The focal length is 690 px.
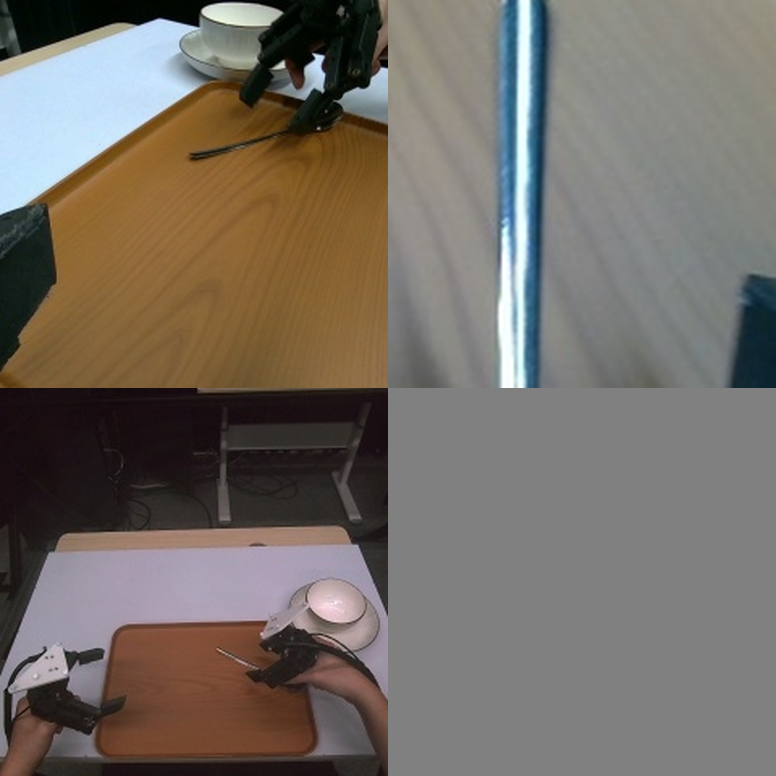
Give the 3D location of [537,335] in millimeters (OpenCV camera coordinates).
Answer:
(-8, 26, 126)

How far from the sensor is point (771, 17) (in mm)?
162

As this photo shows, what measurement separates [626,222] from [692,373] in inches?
1.22

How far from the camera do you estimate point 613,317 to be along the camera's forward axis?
129 mm

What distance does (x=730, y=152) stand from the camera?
14.7cm

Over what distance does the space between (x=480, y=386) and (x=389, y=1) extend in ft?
0.293

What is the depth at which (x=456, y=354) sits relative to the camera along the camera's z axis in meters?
0.122

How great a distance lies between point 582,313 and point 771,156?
0.051 m

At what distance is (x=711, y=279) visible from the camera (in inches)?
5.29

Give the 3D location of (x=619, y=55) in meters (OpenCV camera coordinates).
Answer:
(0.007, -0.029, 0.155)

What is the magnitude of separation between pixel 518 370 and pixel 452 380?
1.2 centimetres

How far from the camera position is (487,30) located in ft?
0.505

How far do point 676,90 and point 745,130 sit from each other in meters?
0.016

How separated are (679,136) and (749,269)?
30 mm

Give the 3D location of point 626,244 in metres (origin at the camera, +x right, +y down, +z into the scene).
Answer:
(0.008, 0.010, 0.136)

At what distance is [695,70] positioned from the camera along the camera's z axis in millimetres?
154

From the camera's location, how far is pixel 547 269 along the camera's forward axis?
131 mm

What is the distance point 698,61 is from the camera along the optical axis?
15.6cm
